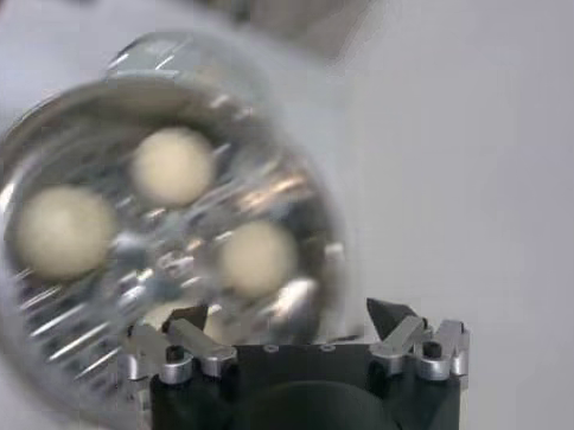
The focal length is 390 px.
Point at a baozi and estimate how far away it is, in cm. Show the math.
Location: (174, 164)
Opposite edges: (132, 166), (214, 166)
Apparent span = 214 - 132 = 82 px
True span: about 7.8 cm
Distance from the camera = focal length * true span / apparent span = 390 * 7.8 / 82 = 37.1 cm
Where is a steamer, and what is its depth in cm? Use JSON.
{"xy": [2, 160], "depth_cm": 27.7}
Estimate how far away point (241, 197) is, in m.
0.418
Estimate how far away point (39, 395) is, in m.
0.261
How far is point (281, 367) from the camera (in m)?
0.151
